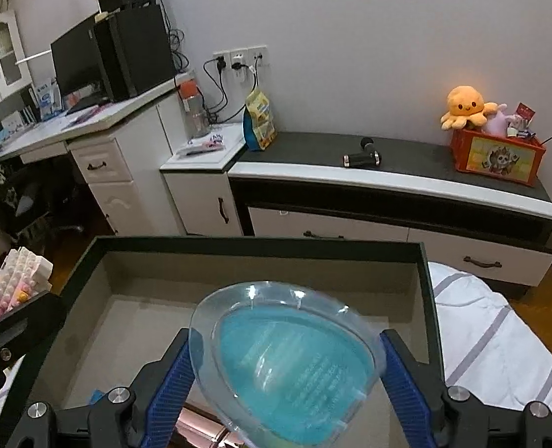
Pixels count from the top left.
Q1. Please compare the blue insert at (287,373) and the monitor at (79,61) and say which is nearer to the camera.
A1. The blue insert

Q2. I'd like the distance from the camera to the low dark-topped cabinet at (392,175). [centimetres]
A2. 91.7 cm

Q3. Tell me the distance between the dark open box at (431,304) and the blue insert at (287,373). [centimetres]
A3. 9.8 cm

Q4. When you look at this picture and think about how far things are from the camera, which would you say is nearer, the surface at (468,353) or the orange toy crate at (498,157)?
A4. The surface at (468,353)

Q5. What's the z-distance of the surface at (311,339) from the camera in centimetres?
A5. 11.1 cm

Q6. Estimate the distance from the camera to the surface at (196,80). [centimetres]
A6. 124.5 cm

